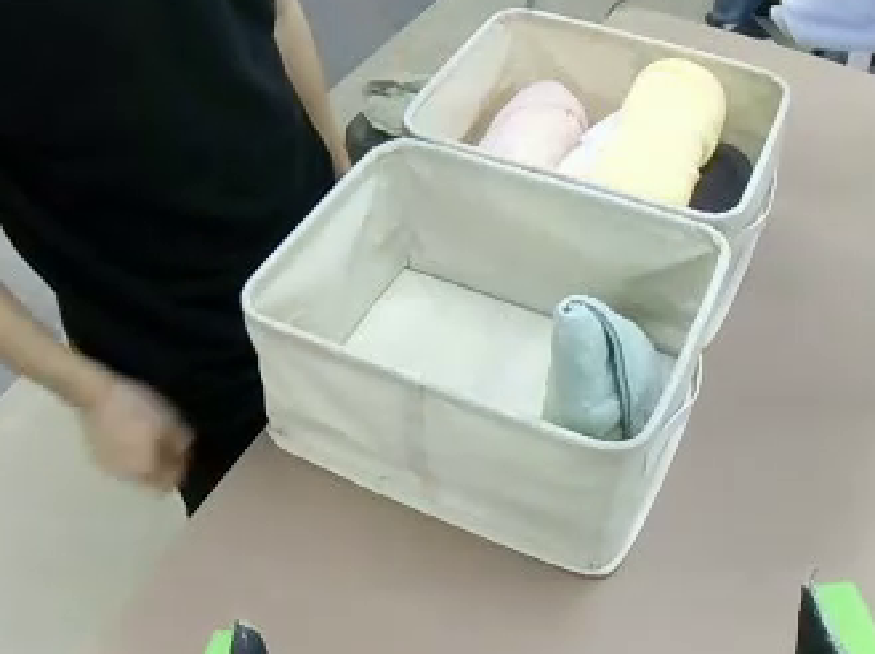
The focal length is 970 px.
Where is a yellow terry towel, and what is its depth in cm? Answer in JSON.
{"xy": [652, 158], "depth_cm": 71.6}
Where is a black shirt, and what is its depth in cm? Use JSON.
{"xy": [54, 3], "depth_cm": 56.6}
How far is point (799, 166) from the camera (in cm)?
92.7
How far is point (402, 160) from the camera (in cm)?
74.1
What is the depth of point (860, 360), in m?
0.751
